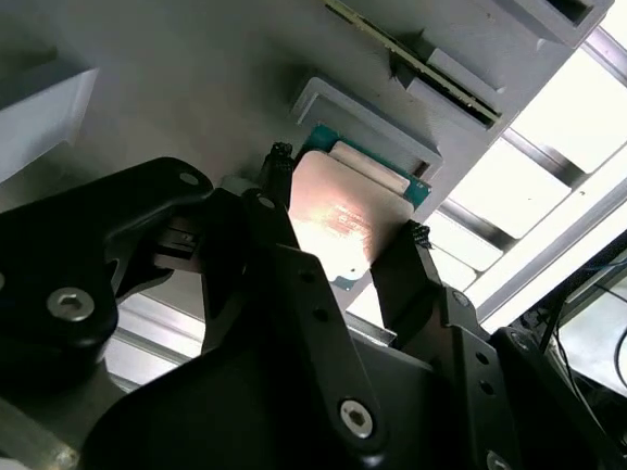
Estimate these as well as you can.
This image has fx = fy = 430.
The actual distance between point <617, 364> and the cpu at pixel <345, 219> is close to 150.0 centimetres.
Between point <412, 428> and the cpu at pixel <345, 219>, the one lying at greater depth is the cpu at pixel <345, 219>.
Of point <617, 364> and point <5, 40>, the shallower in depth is point <5, 40>.
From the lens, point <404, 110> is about 16.1 centimetres away.
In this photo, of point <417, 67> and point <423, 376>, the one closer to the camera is point <423, 376>.
